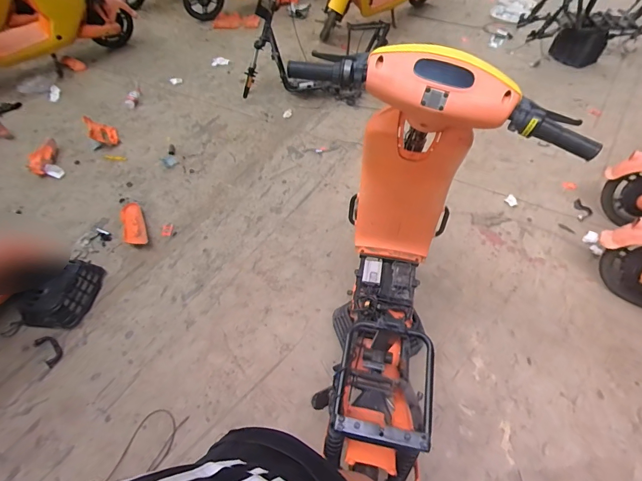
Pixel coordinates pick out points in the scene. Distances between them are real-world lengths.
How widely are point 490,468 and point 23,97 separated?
97.34 inches

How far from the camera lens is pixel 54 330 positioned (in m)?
1.404

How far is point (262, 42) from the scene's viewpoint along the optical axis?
85.60 inches

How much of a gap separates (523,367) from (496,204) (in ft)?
2.813

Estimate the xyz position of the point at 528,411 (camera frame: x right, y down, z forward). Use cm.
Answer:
(77.5, 64.0, 133.3)

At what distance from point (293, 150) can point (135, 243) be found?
38.59 inches

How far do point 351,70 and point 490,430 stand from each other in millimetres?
1315

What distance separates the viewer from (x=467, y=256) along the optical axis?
1.719 meters

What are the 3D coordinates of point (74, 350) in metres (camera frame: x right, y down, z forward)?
(-0.936, 0.419, 1.356)

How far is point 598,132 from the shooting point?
7.418 ft

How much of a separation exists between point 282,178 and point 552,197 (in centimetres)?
148.9

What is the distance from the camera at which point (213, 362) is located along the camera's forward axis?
1391 mm

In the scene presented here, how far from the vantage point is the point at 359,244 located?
136.9cm

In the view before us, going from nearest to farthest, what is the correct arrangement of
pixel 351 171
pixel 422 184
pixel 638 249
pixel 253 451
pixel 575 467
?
pixel 253 451 → pixel 422 184 → pixel 575 467 → pixel 638 249 → pixel 351 171

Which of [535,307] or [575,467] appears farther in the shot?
[535,307]

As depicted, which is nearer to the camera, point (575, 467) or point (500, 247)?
point (575, 467)

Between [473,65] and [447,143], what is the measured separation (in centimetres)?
20.6

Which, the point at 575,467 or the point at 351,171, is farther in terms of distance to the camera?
the point at 351,171

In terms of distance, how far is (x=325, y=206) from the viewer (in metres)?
1.864

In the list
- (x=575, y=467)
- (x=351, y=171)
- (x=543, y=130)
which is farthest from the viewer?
(x=351, y=171)

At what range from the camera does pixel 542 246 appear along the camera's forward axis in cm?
175.7

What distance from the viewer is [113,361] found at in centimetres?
135.6

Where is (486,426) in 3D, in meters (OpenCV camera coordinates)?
(0.607, 0.683, 1.312)
